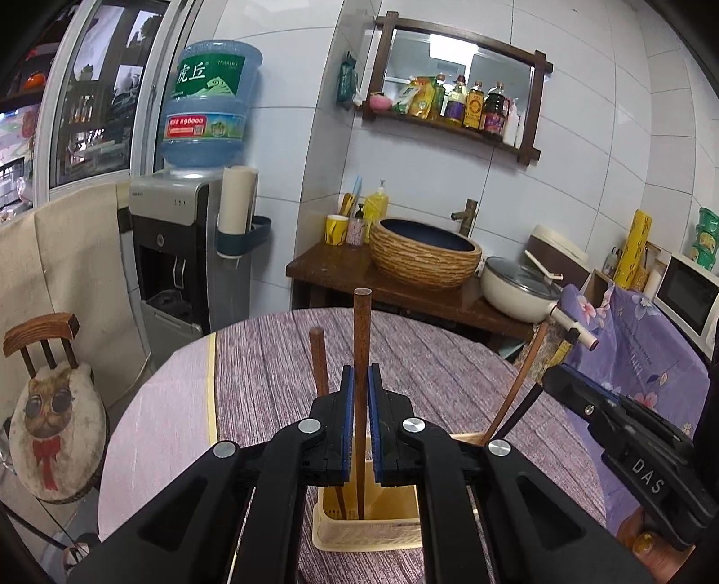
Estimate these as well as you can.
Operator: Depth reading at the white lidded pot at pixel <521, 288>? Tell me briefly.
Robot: 688 millimetres or so.
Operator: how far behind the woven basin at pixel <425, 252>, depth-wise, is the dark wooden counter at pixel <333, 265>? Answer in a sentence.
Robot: The dark wooden counter at pixel <333, 265> is 133 millimetres farther back.
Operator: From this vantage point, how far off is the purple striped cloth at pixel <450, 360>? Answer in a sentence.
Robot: Its depth is about 538 millimetres.
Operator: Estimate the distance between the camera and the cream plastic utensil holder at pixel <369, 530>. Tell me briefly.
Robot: Looks like 138 millimetres.
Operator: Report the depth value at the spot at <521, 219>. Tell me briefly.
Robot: About 1002 millimetres.
